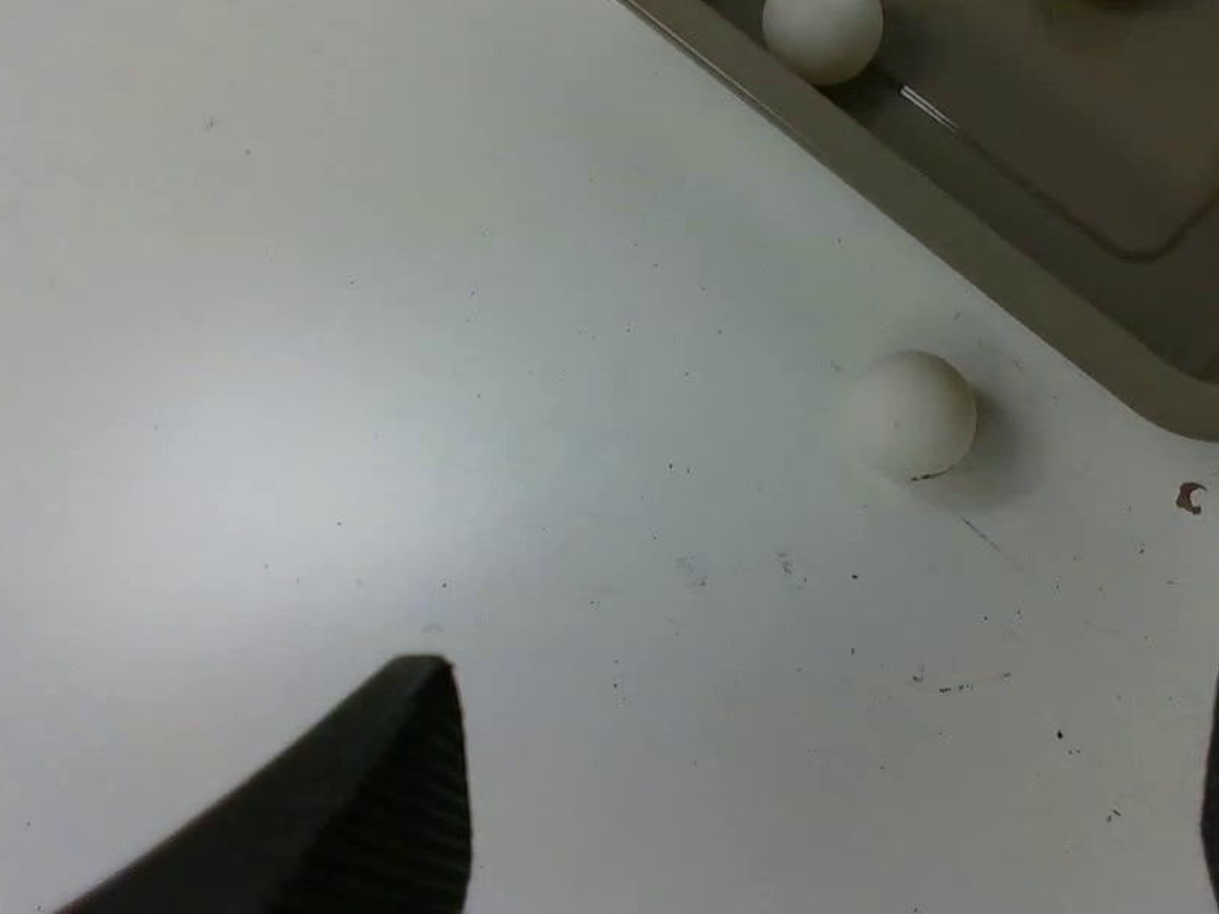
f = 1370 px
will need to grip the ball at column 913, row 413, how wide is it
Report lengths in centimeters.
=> Something like 4.1 cm.
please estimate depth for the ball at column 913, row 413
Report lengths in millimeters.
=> Maybe 408 mm.
